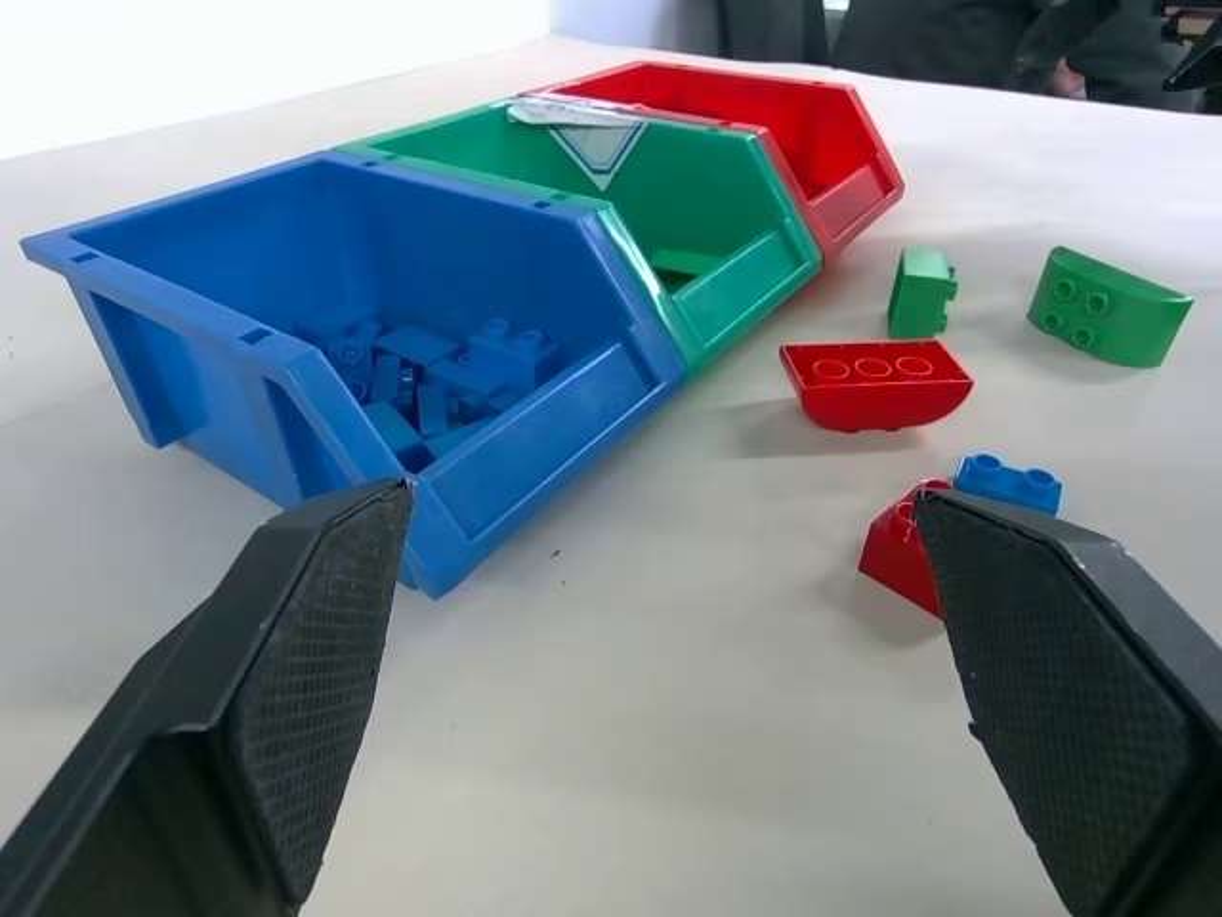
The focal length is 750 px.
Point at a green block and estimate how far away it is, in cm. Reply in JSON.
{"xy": [1117, 316], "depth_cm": 31.1}
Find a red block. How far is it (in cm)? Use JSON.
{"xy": [875, 383], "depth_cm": 27.4}
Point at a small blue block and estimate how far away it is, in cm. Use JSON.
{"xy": [1033, 488], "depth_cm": 23.1}
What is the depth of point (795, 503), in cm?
24.8
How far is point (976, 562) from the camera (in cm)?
8.7
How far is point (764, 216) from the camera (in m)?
0.342
